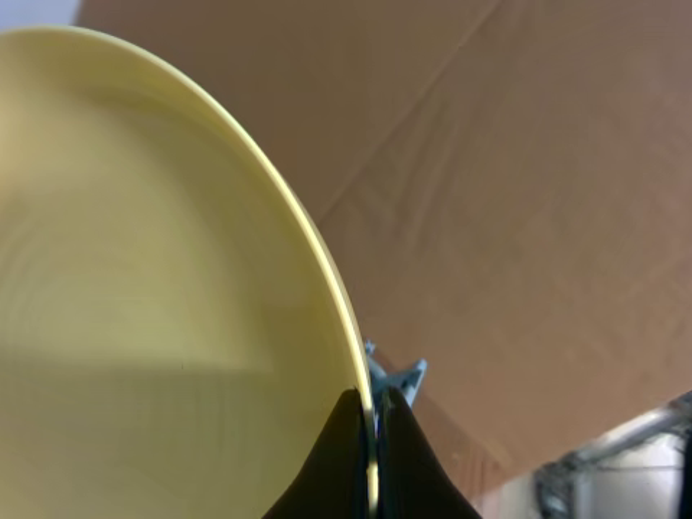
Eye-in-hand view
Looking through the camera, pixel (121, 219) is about 15.3 cm away.
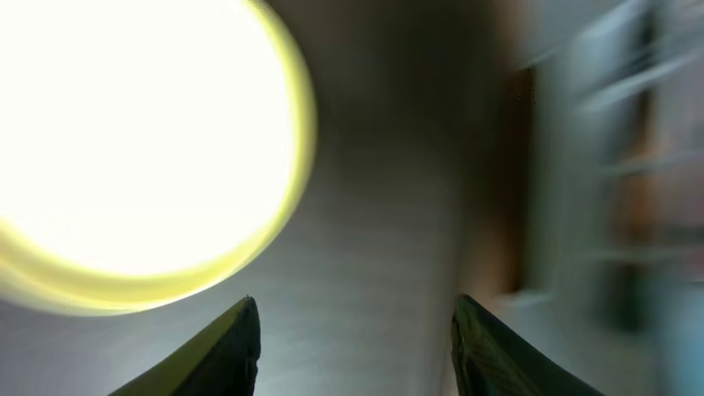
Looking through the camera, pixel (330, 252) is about 21.1 cm away.
